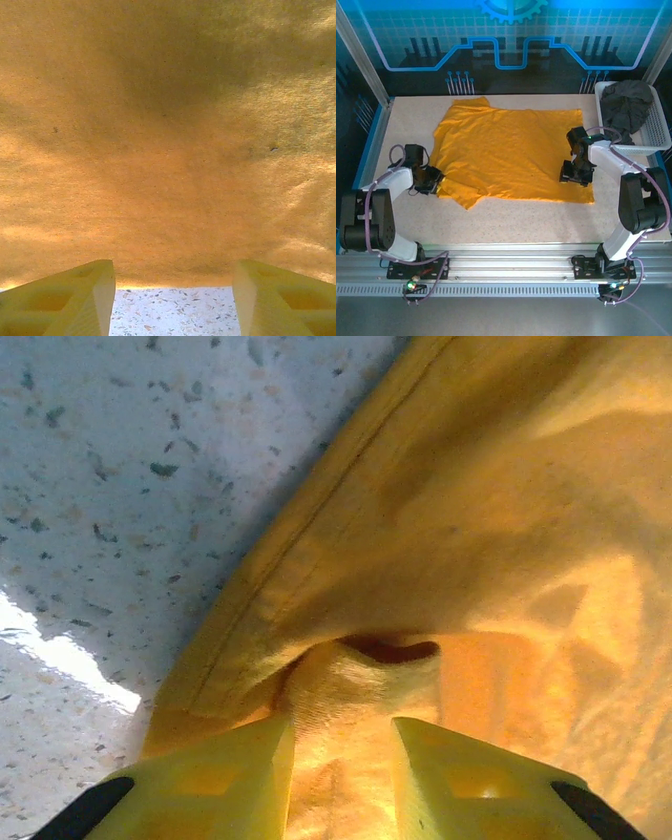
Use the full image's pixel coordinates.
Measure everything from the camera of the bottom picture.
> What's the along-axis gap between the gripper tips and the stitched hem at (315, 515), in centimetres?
1.2 cm.
